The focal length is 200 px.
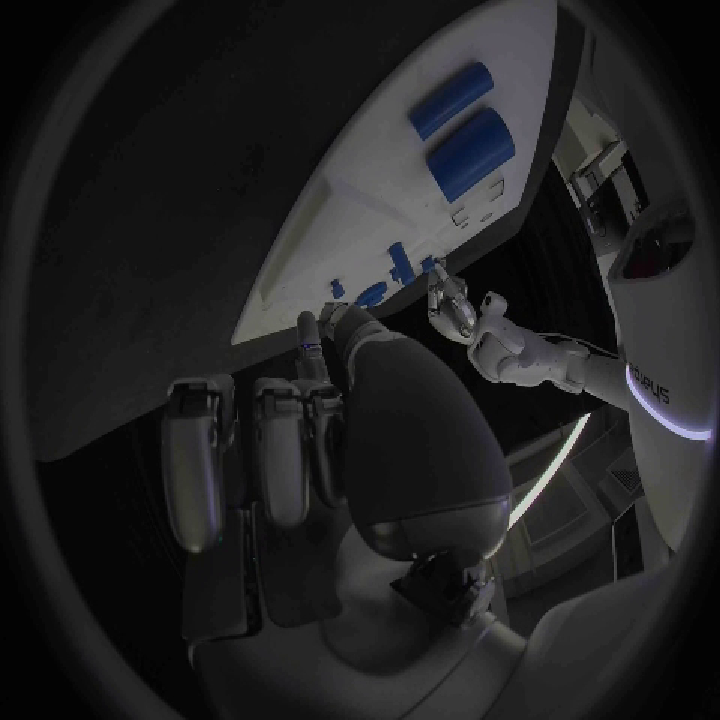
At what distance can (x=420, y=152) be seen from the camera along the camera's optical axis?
4.36 inches

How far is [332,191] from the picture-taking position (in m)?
0.102

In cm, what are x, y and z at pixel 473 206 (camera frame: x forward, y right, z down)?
(17.6, 13.1, -13.6)

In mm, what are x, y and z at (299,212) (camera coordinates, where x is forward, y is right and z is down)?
(118, -38, -79)

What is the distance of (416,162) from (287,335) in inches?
12.27

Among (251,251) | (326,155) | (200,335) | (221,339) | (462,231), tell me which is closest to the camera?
(326,155)

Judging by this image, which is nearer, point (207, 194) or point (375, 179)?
point (207, 194)

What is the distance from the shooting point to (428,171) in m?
0.133

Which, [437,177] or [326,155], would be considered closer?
[326,155]

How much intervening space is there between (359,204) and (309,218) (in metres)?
0.034

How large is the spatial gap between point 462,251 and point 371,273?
34.2 cm

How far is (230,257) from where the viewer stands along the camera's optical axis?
5.04 inches

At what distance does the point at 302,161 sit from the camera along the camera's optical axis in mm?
94

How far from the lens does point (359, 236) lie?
0.518 feet

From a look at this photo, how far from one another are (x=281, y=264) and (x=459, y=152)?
0.148m

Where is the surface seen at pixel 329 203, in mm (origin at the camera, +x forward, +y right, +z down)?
(107, -16, -75)

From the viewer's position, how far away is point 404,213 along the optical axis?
180mm

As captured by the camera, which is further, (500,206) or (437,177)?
(500,206)

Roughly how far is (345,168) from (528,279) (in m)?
1.511

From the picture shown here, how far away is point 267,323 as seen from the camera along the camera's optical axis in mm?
254

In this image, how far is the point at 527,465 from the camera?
1.802 meters

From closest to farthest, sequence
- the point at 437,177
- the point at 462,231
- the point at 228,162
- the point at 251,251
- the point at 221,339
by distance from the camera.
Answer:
the point at 228,162, the point at 437,177, the point at 251,251, the point at 221,339, the point at 462,231

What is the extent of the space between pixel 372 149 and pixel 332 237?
60mm
